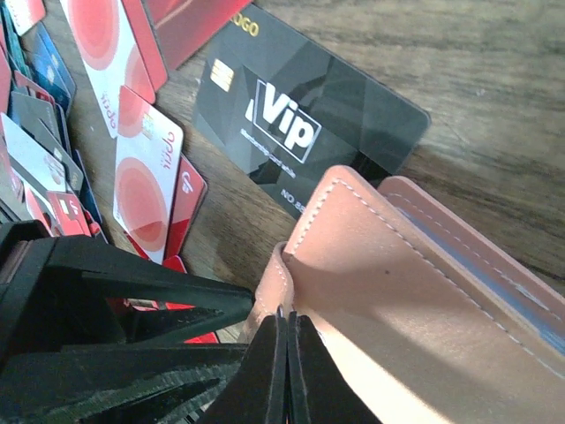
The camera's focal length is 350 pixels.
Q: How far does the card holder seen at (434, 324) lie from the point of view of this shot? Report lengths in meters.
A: The card holder seen at (434, 324) sits about 0.078 meters away.
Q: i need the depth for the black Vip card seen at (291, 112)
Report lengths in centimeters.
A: Roughly 11.5 centimeters.
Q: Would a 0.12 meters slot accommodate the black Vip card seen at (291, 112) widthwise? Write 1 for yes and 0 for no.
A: 1
